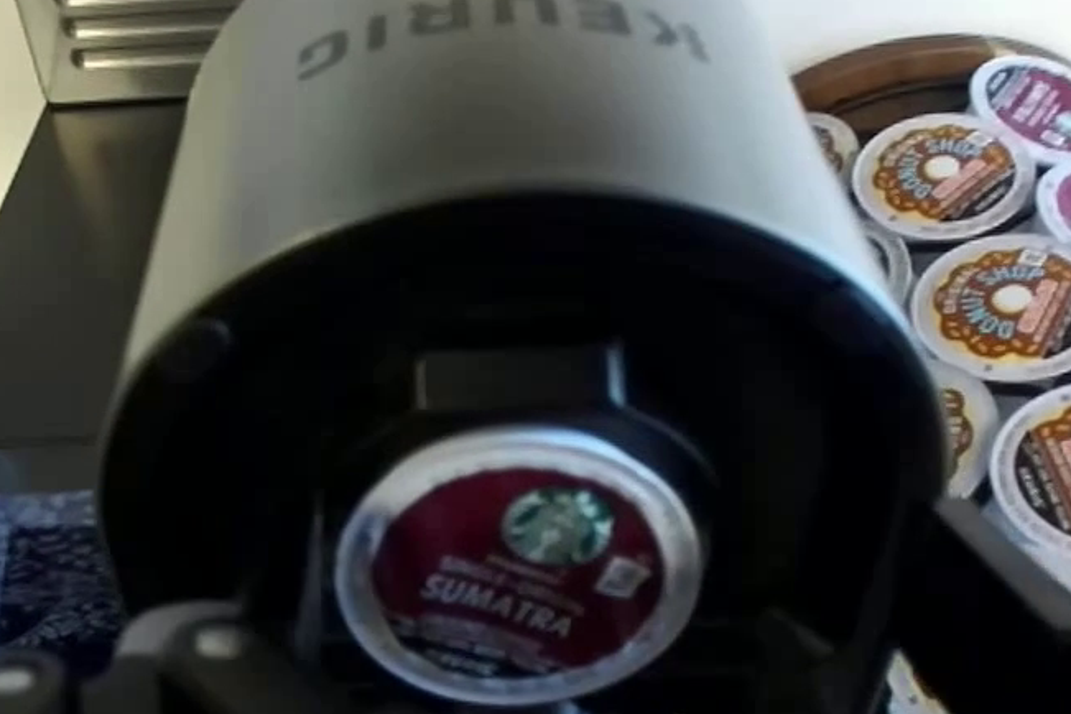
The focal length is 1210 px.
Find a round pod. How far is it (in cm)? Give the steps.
Location: (520, 566)
Edges: (347, 518), (691, 614)
Apparent size = sqrt((691 - 347)^2 + (614 - 518)^2) = 357 px
Physical size ≈ 5.0 cm
Depth = focal length * physical size / apparent size = 1210 * 5.0 / 357 = 16.9 cm
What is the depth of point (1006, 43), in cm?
42.3
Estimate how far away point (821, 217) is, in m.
0.15
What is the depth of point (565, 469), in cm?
15.4
